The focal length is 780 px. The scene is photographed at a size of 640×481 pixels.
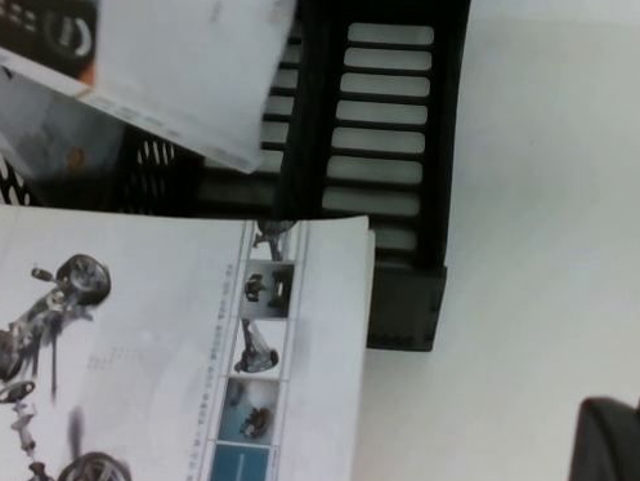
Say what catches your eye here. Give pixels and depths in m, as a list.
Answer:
- white worktop (580, 176): 0.497 m

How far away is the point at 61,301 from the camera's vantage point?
333mm

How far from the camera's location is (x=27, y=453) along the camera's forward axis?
30.0cm

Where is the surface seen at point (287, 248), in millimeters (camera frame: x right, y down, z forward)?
(-14, 3, 333)

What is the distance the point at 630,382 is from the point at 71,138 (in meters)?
0.340

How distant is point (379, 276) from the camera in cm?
36.6

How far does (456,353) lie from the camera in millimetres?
440

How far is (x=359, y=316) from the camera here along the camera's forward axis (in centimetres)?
31.4

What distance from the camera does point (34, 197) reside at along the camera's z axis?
461mm

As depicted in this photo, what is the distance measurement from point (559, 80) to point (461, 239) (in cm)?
14.5

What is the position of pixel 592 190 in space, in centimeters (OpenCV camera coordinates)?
(17.0, -3.1, 49.1)

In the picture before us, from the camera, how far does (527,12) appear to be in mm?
564

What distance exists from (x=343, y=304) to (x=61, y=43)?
15.9 centimetres

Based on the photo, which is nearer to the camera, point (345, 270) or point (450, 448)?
point (345, 270)

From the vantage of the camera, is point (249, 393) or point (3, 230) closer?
point (249, 393)

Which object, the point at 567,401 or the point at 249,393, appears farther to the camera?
the point at 567,401

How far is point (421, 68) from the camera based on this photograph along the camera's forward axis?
21.66 inches

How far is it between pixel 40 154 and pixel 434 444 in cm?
26.3
